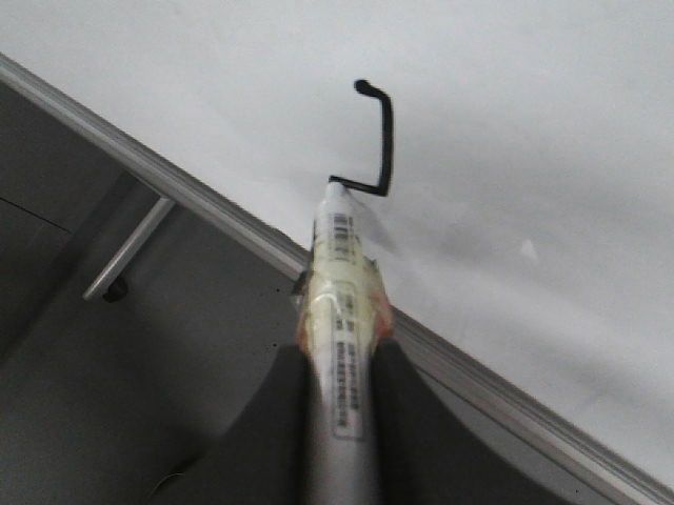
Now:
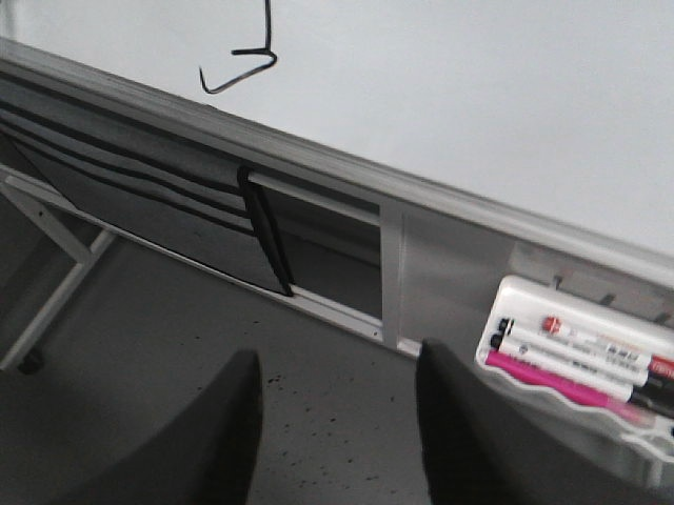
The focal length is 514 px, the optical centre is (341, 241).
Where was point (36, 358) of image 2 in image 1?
[120, 287]
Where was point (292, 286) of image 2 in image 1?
hidden
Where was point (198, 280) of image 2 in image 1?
hidden
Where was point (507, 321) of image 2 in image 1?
out of view
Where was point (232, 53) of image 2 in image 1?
[321, 176]
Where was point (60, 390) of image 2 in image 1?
[142, 323]
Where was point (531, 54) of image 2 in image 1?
out of view
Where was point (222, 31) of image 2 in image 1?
[306, 140]
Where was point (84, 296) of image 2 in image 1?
[167, 228]
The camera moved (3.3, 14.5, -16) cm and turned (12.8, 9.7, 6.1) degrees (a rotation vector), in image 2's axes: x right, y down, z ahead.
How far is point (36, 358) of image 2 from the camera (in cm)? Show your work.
Match in image 1: (120, 287)
Lens distortion: small
Corrected for the turn = (120, 287) rotated by (-12.8, -9.7, -6.1) degrees = (5, 451)
Disparity in y = 451 - 358 = 93 px
Pixels from centre = 451 - 241 = 210 px
Depth = (focal length × move down - pixels from centre × move ahead) / disparity = (514 × 14.5 - 210 × (-16)) / 93 = (7453 - (-3360)) / 93 = 10813 / 93 = 116.3 cm
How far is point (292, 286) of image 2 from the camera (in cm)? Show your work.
Match in image 1: hidden, so can't triangulate
Estimated depth ≈ 69.7 cm
